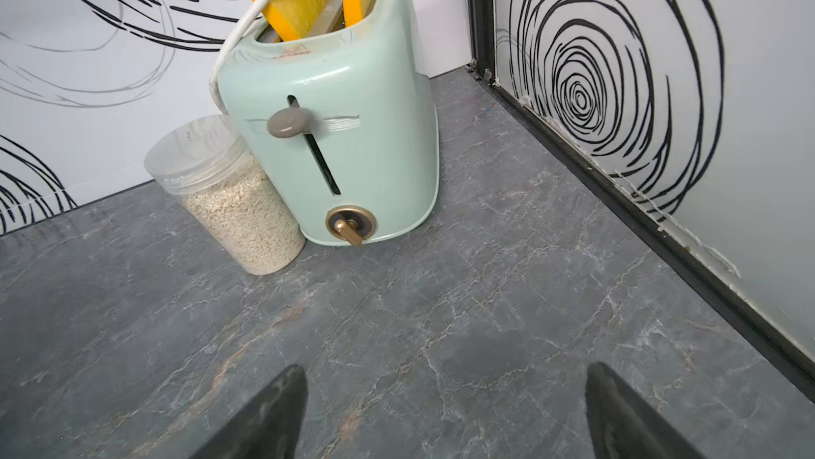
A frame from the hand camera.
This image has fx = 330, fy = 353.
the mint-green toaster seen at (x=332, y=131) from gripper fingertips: 161 mm
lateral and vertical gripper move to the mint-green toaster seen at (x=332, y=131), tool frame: 75 mm to the left, 22 mm up
